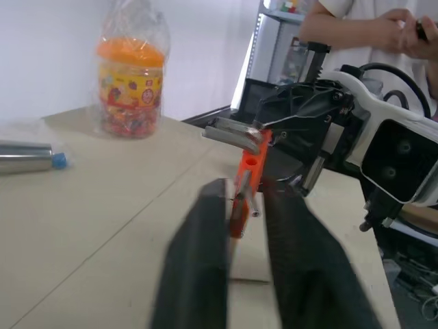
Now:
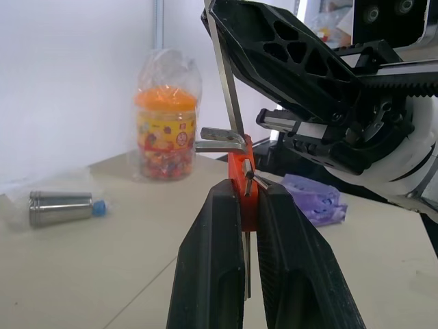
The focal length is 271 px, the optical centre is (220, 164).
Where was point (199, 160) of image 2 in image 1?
[163, 120]
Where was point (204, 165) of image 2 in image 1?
[168, 126]
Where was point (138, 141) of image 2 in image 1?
[100, 95]
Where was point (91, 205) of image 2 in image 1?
[51, 158]
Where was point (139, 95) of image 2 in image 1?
[103, 44]
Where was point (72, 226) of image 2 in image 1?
[30, 178]
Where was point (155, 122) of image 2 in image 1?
[119, 75]
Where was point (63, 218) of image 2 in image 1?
[19, 169]
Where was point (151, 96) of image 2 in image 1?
[116, 48]
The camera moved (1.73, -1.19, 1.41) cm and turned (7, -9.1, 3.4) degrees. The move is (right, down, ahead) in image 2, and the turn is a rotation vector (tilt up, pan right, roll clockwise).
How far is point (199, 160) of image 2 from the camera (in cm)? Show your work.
In image 1: (163, 120)
Lens distortion: small
Corrected for the turn = (163, 120) rotated by (-7, 9.1, -3.4) degrees = (206, 156)
Shift in x = 206 - 199 = 7 px, too small to triangulate
Depth by eye: about 79.7 cm
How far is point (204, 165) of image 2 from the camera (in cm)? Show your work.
In image 1: (168, 126)
Lens distortion: small
Corrected for the turn = (168, 126) rotated by (-7, 9.1, -3.4) degrees = (211, 162)
Shift in x = 211 - 204 = 7 px, too small to triangulate
Depth by eye: about 76.7 cm
